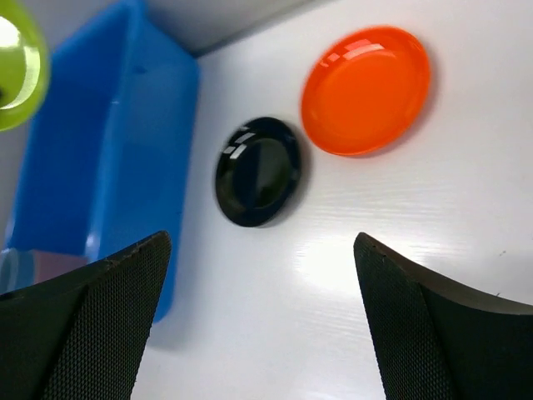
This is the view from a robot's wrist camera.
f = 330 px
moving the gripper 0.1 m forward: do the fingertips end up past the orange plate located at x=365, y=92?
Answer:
No
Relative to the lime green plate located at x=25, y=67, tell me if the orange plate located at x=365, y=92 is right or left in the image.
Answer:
right
